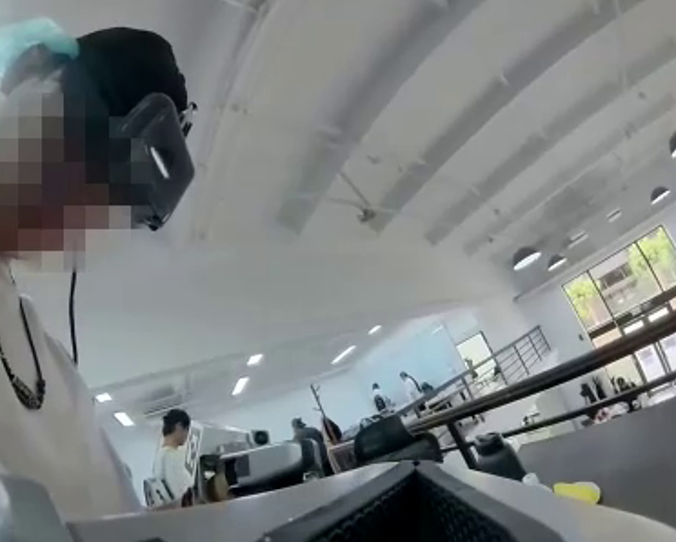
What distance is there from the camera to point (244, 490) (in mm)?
216

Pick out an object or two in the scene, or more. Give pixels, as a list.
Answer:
- yellow blob [576,491]

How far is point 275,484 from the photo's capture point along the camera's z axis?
8.23 inches

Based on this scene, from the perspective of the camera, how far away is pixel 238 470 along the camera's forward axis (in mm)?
224

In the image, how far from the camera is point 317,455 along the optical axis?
0.22m

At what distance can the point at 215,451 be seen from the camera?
25.7cm
